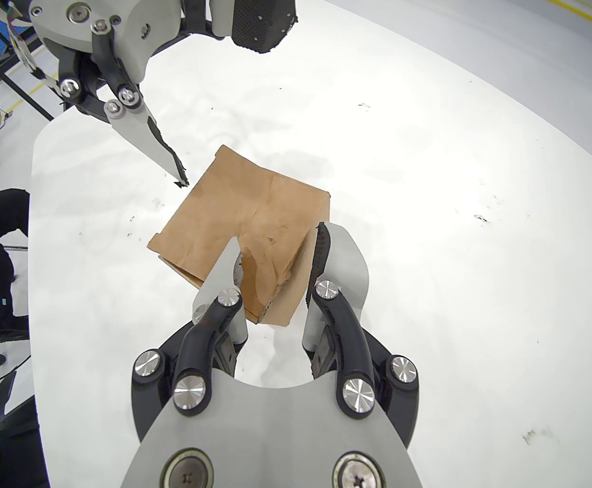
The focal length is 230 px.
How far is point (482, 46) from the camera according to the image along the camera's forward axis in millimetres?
1199

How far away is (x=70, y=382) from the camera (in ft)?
0.625

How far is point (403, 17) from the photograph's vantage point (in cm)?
138.4

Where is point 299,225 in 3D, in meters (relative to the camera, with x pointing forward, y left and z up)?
(0.126, 0.001, 0.010)

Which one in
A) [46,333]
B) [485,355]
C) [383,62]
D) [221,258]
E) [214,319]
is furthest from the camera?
[383,62]

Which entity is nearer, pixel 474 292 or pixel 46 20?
pixel 46 20

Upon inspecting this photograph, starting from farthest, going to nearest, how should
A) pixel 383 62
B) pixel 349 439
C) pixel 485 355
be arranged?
pixel 383 62 > pixel 485 355 > pixel 349 439

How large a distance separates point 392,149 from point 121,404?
1.117ft

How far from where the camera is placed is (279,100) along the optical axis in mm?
289

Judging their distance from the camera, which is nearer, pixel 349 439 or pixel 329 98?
pixel 349 439

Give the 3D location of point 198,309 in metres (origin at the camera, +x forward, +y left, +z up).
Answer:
(0.084, 0.038, -0.025)

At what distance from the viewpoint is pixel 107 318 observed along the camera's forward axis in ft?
0.687

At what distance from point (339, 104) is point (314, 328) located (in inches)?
10.79

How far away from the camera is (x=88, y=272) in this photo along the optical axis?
0.763 ft

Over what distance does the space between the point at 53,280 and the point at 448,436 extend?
1.295 feet

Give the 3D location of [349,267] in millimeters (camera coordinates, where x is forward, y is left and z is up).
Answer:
(86, -18, -9)

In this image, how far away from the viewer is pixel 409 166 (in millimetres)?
226

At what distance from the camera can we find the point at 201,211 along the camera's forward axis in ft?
0.423

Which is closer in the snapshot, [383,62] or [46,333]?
[46,333]

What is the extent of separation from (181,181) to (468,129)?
27.9 centimetres

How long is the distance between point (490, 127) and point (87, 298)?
0.453 m

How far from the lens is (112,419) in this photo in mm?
174

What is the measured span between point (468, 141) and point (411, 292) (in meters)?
0.170
